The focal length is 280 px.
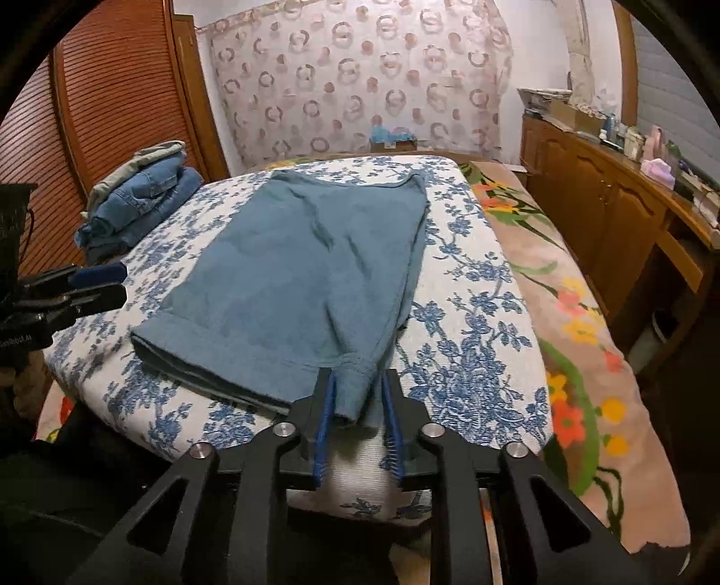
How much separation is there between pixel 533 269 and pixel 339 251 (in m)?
0.556

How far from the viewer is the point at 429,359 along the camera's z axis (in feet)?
0.491

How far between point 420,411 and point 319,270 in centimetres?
14.4

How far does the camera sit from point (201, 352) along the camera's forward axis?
157 millimetres

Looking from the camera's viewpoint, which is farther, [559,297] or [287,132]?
[287,132]

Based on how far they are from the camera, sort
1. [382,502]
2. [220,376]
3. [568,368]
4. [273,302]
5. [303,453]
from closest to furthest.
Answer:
[303,453] < [382,502] < [220,376] < [273,302] < [568,368]

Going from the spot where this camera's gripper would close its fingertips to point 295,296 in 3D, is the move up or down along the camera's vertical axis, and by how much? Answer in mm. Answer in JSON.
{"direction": "up", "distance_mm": 44}

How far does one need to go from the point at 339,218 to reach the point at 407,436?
0.214 metres

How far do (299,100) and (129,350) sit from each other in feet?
7.049

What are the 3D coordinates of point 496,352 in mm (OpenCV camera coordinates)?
(79, 25, 146)

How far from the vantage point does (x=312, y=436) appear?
7.6 cm

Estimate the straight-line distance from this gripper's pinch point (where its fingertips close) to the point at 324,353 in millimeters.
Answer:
34

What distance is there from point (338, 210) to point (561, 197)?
62.12 inches

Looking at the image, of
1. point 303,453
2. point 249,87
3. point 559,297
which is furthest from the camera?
point 249,87

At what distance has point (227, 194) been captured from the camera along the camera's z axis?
0.425m

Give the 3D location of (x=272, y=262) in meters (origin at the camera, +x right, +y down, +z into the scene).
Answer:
(-0.071, -0.038, 0.225)

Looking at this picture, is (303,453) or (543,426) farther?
(543,426)

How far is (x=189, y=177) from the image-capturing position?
453 mm

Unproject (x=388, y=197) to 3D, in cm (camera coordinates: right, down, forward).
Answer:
(3.2, -11.4, 27.7)

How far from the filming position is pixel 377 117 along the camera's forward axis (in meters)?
1.682

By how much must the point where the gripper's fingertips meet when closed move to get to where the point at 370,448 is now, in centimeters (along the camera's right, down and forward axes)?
(0.5, 2.9, -1.0)

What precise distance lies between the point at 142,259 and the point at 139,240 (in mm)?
87

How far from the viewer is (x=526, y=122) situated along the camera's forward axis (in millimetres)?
1399

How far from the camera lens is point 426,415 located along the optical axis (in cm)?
8.6

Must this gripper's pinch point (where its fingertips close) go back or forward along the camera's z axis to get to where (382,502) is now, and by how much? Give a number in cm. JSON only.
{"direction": "back", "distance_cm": 2.5}

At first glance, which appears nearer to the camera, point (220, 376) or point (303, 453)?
point (303, 453)

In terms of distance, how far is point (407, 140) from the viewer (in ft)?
5.438
